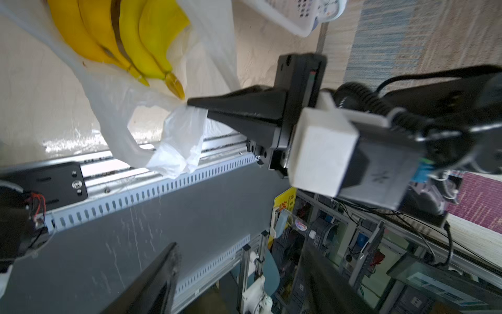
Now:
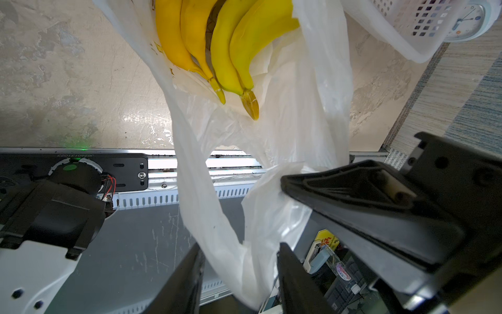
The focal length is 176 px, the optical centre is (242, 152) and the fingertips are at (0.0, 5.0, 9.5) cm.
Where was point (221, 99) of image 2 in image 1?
[144, 83]
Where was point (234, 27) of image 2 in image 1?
[139, 15]
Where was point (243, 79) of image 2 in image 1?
[161, 63]
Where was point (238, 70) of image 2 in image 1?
[154, 55]
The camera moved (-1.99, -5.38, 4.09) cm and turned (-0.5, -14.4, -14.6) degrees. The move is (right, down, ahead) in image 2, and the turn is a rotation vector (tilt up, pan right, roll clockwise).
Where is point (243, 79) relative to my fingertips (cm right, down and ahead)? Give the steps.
Same point in image 1: (161, 63)
Lens distortion: small, but non-square pixels can throw off triangulation
Estimated depth ~ 23.9 cm
Right of the camera ~ 0.1 cm
Down from the camera ~ -9.3 cm
From the fingertips = (right, down, depth) - fingertips = (0.1, -9.3, 23.9) - (0.0, 5.0, 9.5) = (0.1, -14.3, 14.4) cm
Between the fingers? no
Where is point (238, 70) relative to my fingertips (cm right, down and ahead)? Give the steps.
Same point in image 1: (154, 55)
Lens distortion: small, but non-square pixels can throw off triangulation
Estimated depth ~ 23.3 cm
Right of the camera ~ -0.5 cm
Down from the camera ~ -10.2 cm
From the fingertips = (right, down, depth) - fingertips = (-0.5, -10.2, 23.3) - (0.0, 5.0, 9.5) = (-0.5, -15.2, 13.8) cm
Between the fingers? no
